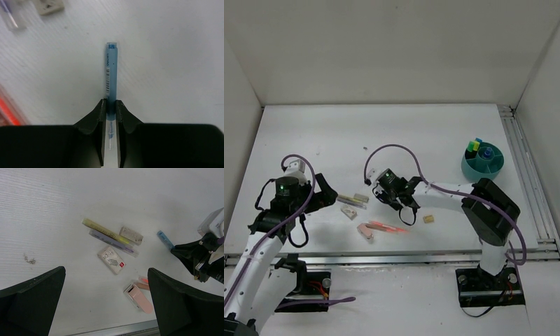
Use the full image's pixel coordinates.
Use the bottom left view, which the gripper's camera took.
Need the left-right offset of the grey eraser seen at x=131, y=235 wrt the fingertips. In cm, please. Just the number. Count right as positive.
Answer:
4.9
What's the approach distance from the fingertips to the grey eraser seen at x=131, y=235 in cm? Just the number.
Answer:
13.4
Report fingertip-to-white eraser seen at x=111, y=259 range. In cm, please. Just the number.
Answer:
12.1
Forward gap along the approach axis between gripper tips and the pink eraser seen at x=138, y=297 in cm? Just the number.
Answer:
2.8
